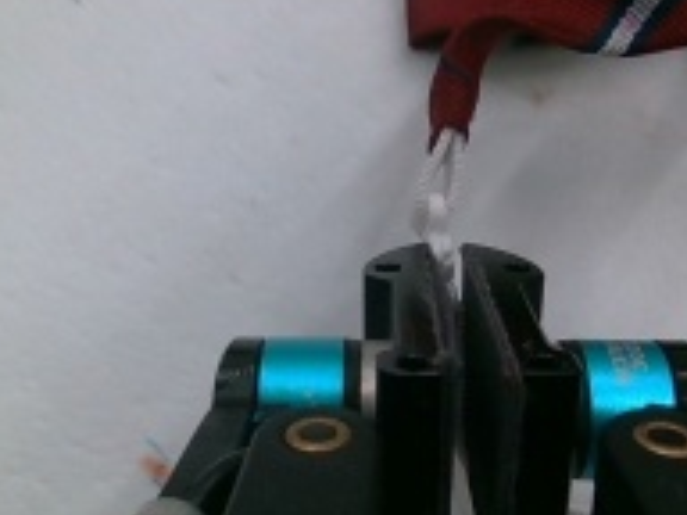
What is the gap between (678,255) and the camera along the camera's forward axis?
0.15 m

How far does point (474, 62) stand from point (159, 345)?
0.250 feet

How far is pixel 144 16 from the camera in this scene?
0.492 ft

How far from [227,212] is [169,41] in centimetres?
3.7

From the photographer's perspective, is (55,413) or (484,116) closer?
(55,413)

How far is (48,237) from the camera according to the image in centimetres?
13.9

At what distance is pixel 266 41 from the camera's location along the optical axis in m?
0.15

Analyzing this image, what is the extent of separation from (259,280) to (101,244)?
1.14 inches

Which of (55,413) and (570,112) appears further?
(570,112)

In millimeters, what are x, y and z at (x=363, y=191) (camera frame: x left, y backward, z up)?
(-4, -137, 12)

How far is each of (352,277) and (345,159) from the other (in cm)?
2.2

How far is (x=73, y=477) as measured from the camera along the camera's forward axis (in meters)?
0.13

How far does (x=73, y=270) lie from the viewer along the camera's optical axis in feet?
0.45

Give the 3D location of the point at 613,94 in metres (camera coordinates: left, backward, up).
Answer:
(-0.055, -0.156, 0.033)

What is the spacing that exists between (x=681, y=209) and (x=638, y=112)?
2.2 cm

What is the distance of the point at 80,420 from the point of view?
0.423ft

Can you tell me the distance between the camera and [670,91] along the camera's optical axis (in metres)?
0.16

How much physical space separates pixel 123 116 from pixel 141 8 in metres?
0.02

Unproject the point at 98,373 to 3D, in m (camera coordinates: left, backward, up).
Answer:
(0.041, -0.131, -0.020)

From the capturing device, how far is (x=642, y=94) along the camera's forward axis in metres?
0.16
